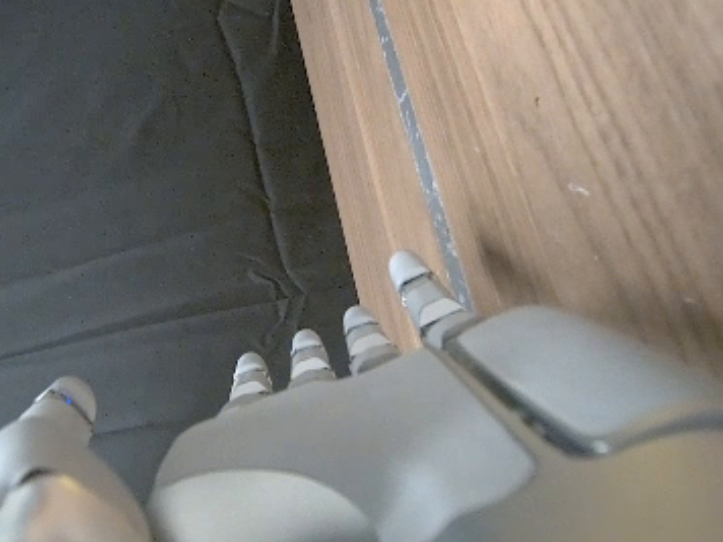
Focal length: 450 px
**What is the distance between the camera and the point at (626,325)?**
about 147 mm

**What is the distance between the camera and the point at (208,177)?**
about 543 mm

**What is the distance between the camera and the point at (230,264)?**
about 515 mm

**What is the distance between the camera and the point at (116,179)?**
about 526 mm

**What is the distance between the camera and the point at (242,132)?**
about 569 mm

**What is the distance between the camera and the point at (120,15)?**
about 608 mm

